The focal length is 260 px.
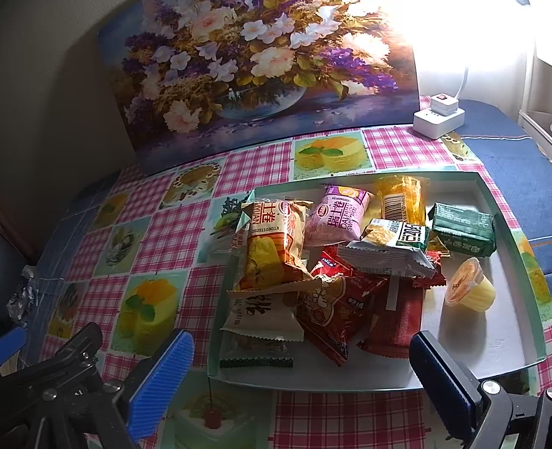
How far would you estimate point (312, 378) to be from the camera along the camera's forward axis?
0.603 feet

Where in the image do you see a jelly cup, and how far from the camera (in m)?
[470, 285], 0.155 m

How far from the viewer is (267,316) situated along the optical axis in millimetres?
194

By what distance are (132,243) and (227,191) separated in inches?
7.53

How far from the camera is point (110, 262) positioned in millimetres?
390

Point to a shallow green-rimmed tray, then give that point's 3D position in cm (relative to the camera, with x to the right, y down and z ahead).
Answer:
[515, 255], at (23.2, 2.2, 17.2)

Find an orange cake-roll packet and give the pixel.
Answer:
(274,244)

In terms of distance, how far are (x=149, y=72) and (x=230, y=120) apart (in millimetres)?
212

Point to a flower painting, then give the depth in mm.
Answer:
(252, 54), 385 mm

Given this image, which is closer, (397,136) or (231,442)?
(231,442)

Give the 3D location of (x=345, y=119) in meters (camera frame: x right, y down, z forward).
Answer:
(0.119, -0.189, 0.425)

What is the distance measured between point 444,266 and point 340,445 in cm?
19.2

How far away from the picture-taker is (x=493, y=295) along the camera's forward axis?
15.6 centimetres

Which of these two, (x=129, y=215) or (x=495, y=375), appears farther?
(x=129, y=215)

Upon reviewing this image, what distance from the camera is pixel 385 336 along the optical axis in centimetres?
17.0

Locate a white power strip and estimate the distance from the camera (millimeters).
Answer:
[438, 117], 343 millimeters

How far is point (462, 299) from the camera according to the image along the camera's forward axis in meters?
0.165

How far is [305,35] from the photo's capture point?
352 millimetres

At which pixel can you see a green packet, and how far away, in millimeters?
(464, 230), 206 millimeters

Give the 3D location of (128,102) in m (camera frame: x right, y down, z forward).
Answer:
(-0.325, -0.275, 0.458)

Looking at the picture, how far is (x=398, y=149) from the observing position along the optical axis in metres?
0.357

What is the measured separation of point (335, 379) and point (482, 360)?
0.132 m

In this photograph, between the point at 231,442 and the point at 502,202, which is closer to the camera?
the point at 231,442
